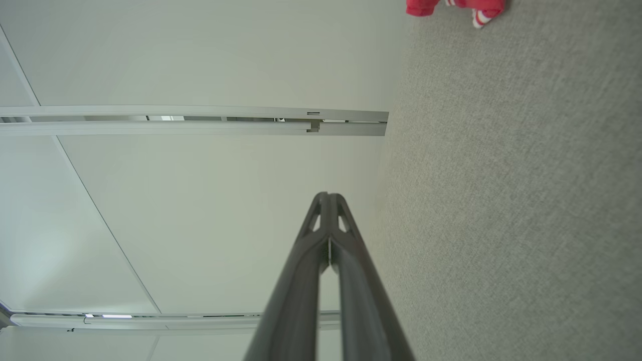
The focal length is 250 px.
- What's the depth to point (273,251)? In inches, please.
- ~34.7 inches
- How far into the scene is point (477,211), counting from the camera? In inches, please.
- ~7.2 inches
- I need to know which of point (95,162) and point (447,348) is farther from the camera.
- point (95,162)
